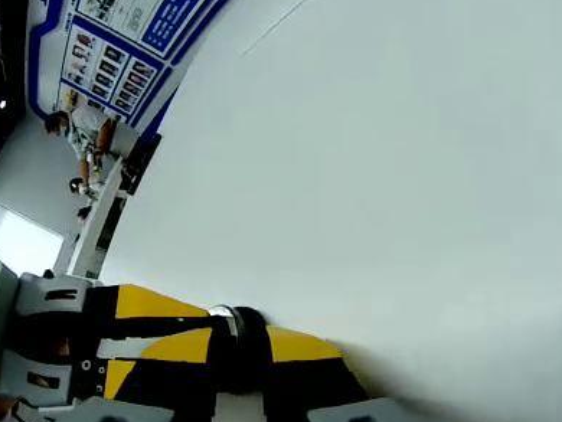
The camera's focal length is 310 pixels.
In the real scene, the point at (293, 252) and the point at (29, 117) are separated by 5.219m, point to point.
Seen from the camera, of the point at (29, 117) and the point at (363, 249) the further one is the point at (29, 117).
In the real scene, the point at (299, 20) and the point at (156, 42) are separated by 2.593m, point to point.
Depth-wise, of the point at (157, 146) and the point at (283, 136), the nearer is the point at (283, 136).
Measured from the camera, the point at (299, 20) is 0.285m away.
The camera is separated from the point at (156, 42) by 2.242m.
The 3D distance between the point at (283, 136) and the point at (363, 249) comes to 0.114m.
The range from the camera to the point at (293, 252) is 0.147m.
